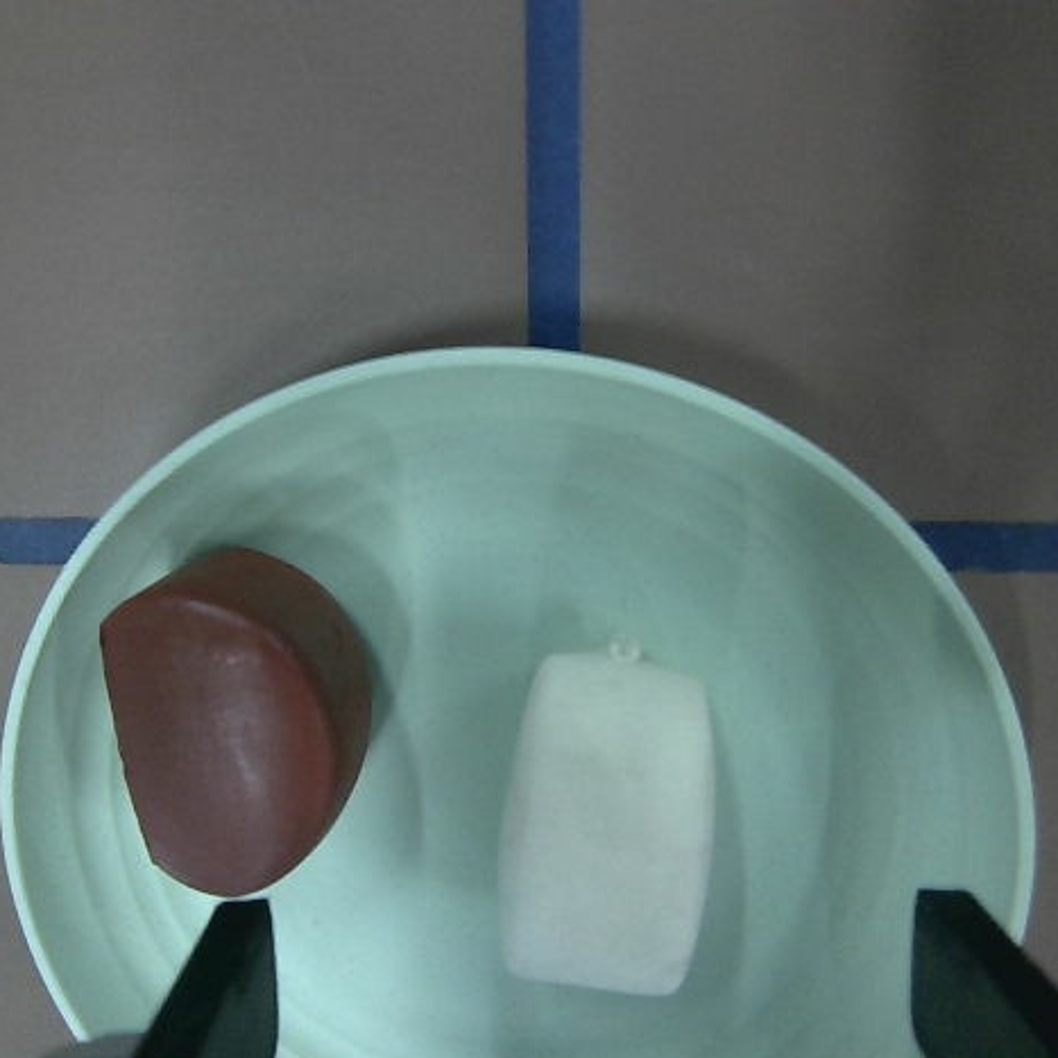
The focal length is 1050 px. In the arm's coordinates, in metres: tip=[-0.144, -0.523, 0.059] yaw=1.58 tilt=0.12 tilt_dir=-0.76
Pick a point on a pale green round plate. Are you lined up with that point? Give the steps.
Pale green round plate: at (506, 508)
Spot straight below the gripper: (588, 831)
Offset right in the picture ≈ -0.017 m
Offset up in the picture ≈ 0.054 m
Picture right, in the arm's axes = (cos(yaw), sin(yaw)) = (cos(1.58), sin(1.58)) = (-0.009, 1.000)
Picture up, in the arm's axes = (-sin(yaw), cos(yaw)) = (-1.000, -0.009)
Move = offset right · picture right + offset up · picture up = -0.017 · (-0.009, 1.000) + 0.054 · (-1.000, -0.009) = (-0.054, -0.017) m
Target = tip + move = (-0.144, -0.523) + (-0.054, -0.017) = (-0.198, -0.540) m
Length of the move = √((-0.054)² + (-0.017)²) = 0.057 m
Lined up (within 0.02 m)? 0.057 ≥ 0.02, so no
